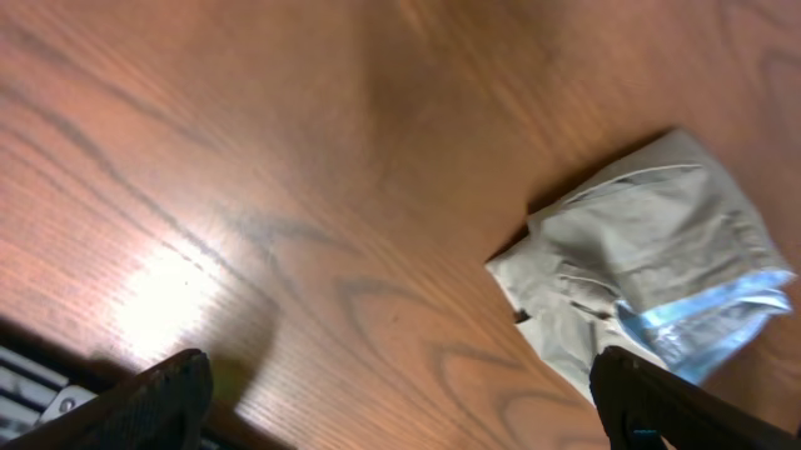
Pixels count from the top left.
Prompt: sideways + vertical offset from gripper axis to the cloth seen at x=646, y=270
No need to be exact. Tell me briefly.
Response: Move 20 cm to the right and 11 cm down.

